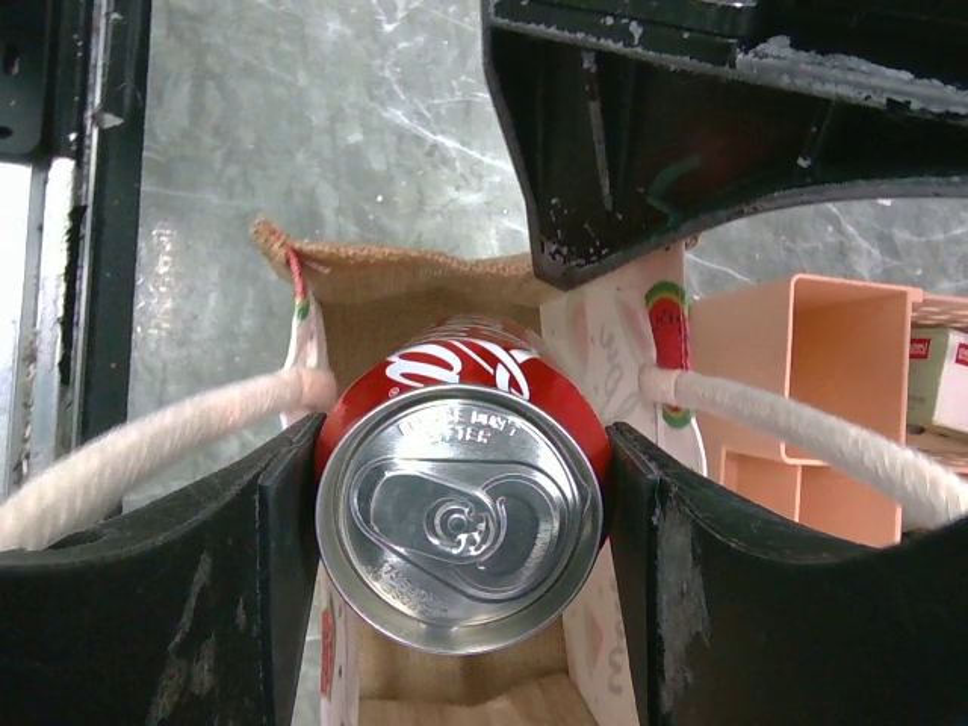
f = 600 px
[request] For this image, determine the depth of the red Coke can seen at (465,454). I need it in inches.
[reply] approximately 4.3in
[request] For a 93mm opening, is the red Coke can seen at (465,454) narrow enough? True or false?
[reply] true
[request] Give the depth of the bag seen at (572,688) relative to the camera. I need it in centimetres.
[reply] approximately 28.9cm
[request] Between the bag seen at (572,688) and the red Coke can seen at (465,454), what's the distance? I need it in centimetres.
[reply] approximately 23.5cm
